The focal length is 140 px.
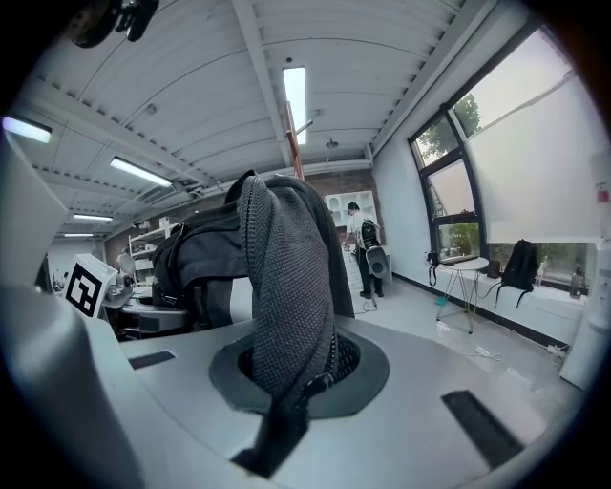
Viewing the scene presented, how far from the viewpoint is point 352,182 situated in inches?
118.00

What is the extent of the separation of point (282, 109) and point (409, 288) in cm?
335.3

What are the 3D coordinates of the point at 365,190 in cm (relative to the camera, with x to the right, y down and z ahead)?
(134.6, -116.7, 299.3)

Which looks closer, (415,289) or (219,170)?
(415,289)

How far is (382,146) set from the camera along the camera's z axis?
233.7 centimetres

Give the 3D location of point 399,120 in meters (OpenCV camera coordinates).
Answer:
(1.433, -1.850, 1.560)

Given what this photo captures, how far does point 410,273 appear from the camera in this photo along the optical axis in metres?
2.29

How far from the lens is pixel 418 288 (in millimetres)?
1987

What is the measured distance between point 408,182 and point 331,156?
170.5cm

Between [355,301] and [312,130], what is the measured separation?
2.85 m

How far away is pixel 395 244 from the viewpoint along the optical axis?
266.8 cm

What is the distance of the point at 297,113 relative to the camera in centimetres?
129.0

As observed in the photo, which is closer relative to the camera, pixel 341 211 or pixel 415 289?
pixel 415 289

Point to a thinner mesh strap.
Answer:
[282, 286]

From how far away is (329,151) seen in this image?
2691mm

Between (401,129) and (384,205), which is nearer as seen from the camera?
(401,129)

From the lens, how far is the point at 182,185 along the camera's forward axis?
2.53 metres

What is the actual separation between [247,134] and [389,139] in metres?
2.45
